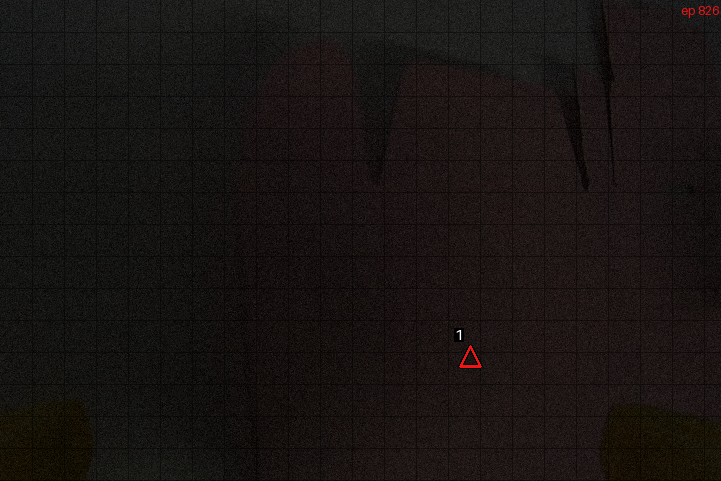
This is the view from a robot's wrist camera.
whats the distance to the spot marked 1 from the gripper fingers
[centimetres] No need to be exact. About 8 cm from the spot marked 1.
